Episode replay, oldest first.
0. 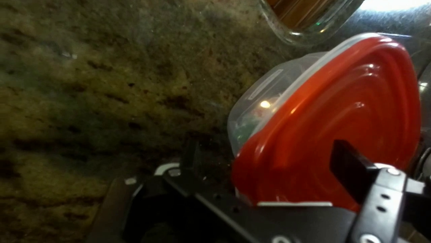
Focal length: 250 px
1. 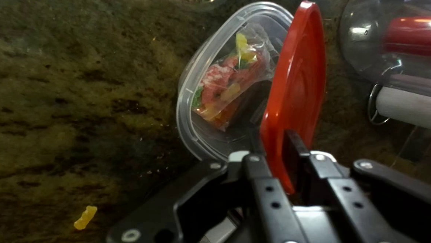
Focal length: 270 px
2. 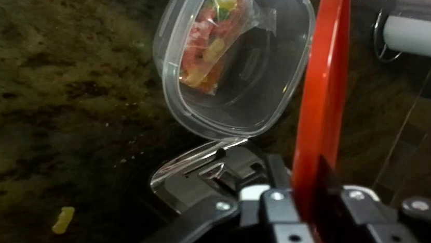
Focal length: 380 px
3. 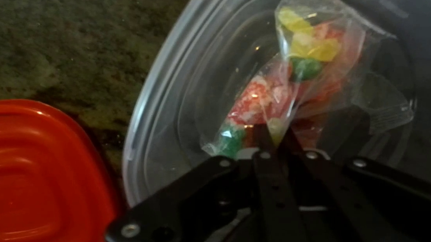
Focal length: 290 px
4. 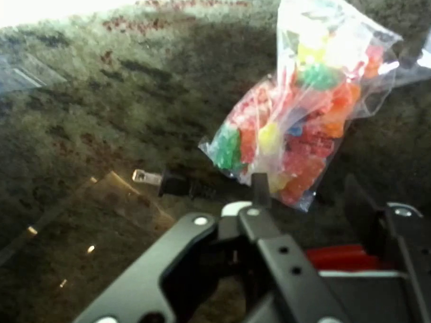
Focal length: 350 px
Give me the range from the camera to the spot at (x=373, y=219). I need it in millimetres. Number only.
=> 128
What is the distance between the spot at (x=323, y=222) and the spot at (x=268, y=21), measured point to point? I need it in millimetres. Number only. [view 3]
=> 127
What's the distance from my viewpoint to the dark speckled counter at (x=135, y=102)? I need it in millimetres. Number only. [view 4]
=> 232
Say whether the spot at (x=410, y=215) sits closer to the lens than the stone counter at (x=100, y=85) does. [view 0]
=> Yep
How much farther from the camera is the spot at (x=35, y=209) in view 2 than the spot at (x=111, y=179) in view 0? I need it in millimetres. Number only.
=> 159
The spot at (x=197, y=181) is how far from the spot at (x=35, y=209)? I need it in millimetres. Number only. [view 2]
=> 158
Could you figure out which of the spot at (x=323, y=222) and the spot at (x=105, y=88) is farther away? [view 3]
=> spot at (x=105, y=88)
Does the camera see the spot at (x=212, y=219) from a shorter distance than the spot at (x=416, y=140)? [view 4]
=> Yep
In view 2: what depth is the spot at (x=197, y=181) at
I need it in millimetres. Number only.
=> 383
